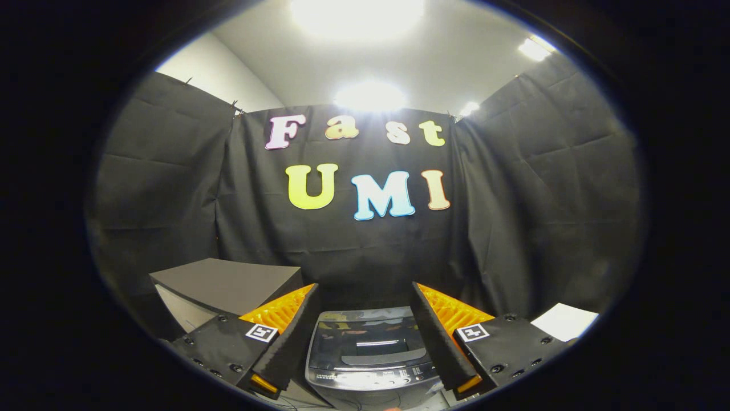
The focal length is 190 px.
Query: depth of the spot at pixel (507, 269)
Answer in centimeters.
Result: 75.6cm
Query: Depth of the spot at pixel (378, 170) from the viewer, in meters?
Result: 1.122m
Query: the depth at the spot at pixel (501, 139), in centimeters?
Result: 83.9cm
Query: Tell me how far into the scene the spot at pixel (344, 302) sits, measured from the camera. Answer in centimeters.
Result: 98.9cm
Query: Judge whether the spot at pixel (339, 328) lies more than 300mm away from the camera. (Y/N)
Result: Y
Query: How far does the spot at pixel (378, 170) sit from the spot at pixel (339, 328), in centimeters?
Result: 97.8cm
